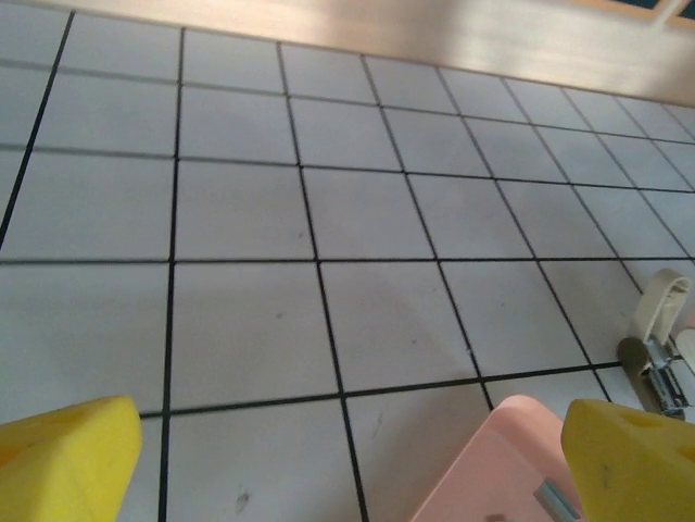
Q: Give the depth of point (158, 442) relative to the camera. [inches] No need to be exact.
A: 9 inches.
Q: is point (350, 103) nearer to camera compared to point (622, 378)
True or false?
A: false
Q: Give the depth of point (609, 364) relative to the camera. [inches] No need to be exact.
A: Approximately 13 inches.
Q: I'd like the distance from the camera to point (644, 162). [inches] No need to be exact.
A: It's 21 inches away.
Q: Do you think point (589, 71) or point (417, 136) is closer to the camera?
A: Point (417, 136), I think.
